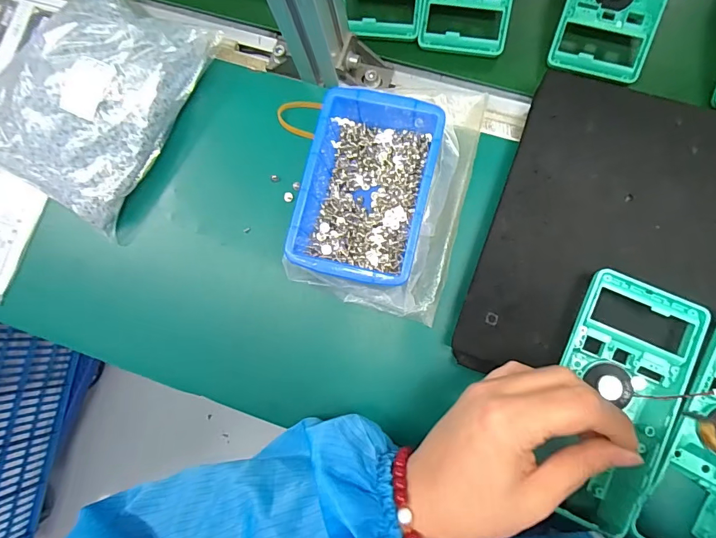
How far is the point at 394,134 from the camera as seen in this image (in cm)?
35.2

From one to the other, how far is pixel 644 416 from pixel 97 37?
54.2 cm

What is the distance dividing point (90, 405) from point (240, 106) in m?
1.051

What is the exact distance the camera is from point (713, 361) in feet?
0.876

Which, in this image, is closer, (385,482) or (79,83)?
(385,482)

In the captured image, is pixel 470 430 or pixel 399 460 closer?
pixel 470 430

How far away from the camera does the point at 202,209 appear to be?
38.7 centimetres

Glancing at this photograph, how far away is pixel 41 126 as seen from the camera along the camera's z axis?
375mm

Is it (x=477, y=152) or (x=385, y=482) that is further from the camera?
(x=477, y=152)

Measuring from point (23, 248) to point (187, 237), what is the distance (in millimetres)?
162

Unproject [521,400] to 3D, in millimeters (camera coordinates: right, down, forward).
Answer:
(87, 69, 210)

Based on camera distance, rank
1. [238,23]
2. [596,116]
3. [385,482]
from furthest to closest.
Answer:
[238,23] > [596,116] > [385,482]

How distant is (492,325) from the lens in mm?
310

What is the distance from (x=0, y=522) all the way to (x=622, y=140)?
1.232m

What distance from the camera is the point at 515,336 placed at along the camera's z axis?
30.7 cm

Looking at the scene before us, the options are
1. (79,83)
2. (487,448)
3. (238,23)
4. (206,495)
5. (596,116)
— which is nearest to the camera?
(487,448)

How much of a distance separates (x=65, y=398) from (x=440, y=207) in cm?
103.4

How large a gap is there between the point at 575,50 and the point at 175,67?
371mm

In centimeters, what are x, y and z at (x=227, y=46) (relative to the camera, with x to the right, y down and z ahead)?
(-12.6, -21.7, 40.3)

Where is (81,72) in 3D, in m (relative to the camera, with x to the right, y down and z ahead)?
(-0.234, -0.167, 0.361)

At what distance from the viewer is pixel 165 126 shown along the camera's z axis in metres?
0.385

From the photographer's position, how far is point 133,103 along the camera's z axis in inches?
14.37

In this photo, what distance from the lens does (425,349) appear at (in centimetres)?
39.3
